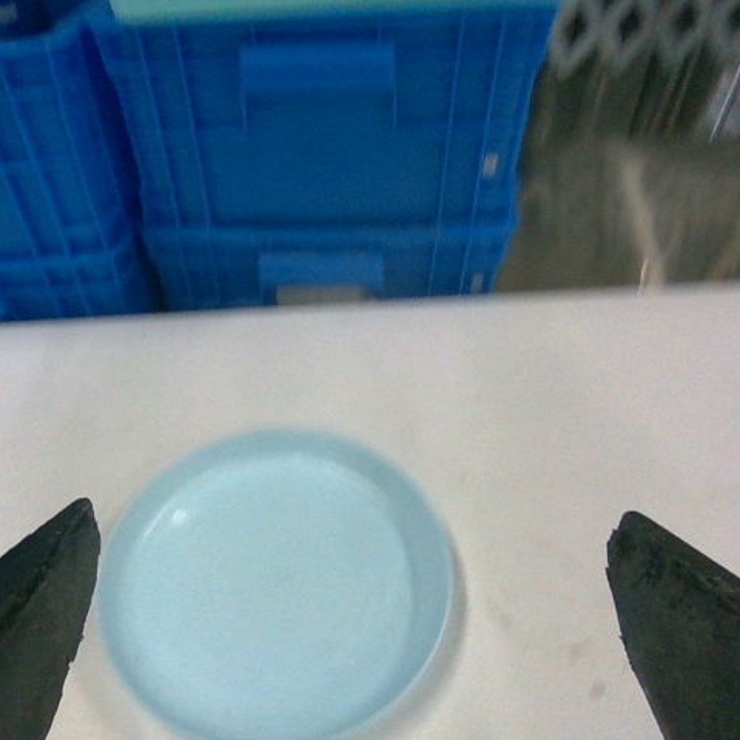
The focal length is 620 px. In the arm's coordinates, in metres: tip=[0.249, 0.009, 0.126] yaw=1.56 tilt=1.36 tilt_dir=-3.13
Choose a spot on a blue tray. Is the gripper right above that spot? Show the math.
Blue tray: pixel (279, 578)
Where the gripper would land: below the image
Gap right in the image ≈ -0.039 m
Gap up in the image ≈ 0.119 m
Image right, in the arm's axes = (cos(yaw), sin(yaw)) = (cos(1.56), sin(1.56)) = (0.011, 1.000)
Image up, in the arm's axes = (-sin(yaw), cos(yaw)) = (-1.000, 0.011)
Move = gap right × image right + gap up × image up = -0.039 × (0.011, 1.000) + 0.119 × (-1.000, 0.011) = (-0.119, -0.038) m
Target = tip + move = (0.249, 0.009) + (-0.119, -0.038) = (0.130, -0.029) m
Distance to move = √((-0.119)² + (-0.038)²) = 0.125 m
Lined up (within 0.02 m)? 0.125 ≥ 0.02, so no
